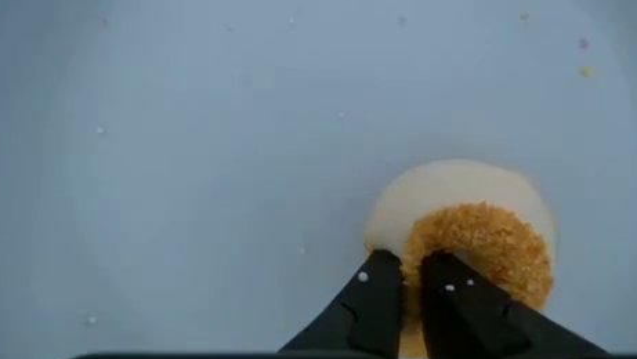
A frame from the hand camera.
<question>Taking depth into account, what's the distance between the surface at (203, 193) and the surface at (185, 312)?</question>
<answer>1.3 inches</answer>
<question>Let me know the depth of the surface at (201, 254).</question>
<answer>4.8 inches</answer>
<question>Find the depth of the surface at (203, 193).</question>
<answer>4.8 inches</answer>
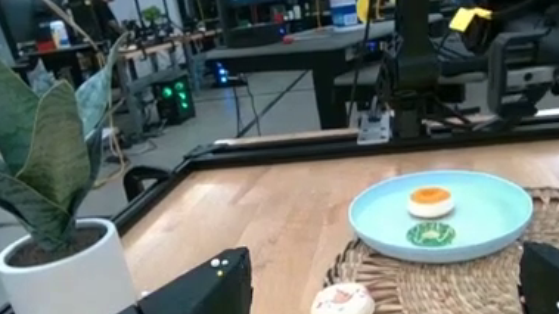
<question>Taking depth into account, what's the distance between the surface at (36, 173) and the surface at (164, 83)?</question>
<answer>158.0 inches</answer>
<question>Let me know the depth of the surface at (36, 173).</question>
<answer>14.8 inches</answer>
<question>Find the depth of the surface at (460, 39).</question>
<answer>17.2 inches</answer>
